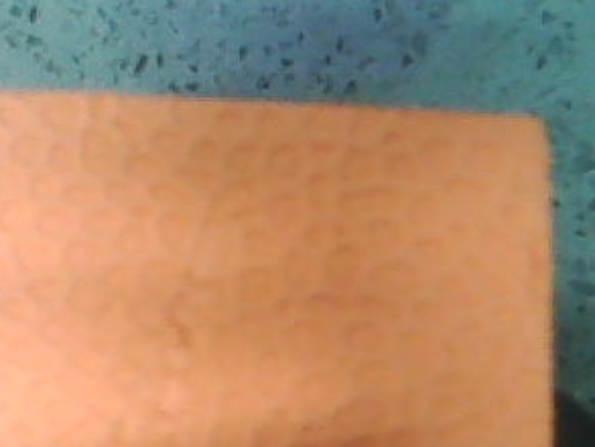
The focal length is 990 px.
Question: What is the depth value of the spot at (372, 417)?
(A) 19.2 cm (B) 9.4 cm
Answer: (B) 9.4 cm

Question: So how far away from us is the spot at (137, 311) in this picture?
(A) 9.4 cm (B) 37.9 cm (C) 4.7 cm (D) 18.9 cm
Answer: (A) 9.4 cm

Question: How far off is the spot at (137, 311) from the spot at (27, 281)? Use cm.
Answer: 1.1 cm.

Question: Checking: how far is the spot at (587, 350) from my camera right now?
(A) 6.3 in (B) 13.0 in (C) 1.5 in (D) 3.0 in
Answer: (A) 6.3 in

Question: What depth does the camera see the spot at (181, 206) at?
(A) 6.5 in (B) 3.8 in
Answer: (B) 3.8 in

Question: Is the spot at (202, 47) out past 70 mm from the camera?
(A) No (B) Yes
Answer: (B) Yes

